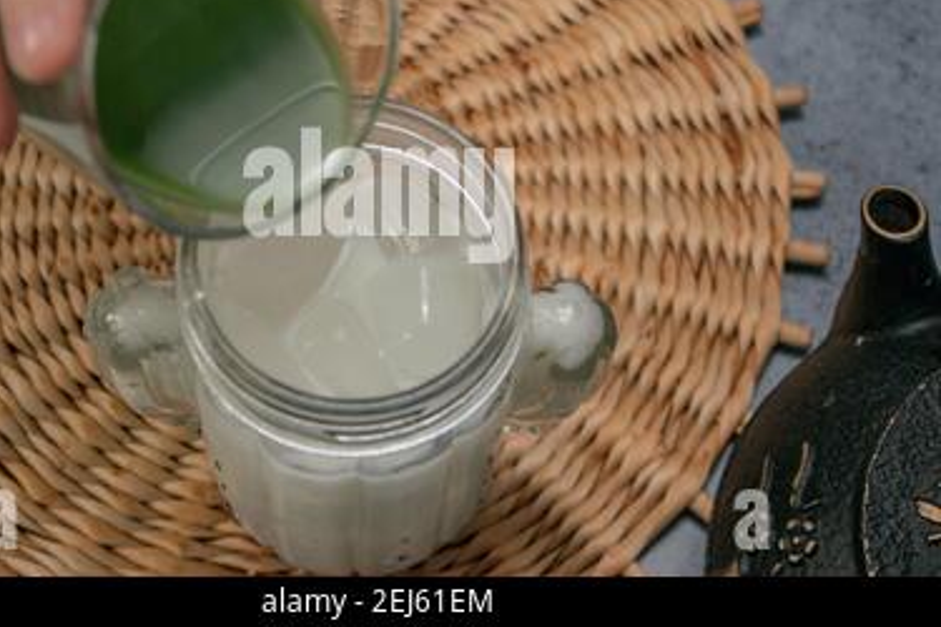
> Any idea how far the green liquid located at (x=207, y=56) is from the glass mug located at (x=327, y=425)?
approximately 8.2 centimeters
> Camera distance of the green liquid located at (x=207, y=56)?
approximately 47.8 centimeters
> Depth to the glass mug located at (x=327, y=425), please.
approximately 49.7 centimeters
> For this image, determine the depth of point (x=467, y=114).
approximately 59.3 centimeters
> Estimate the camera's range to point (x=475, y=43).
approximately 59.9 centimeters
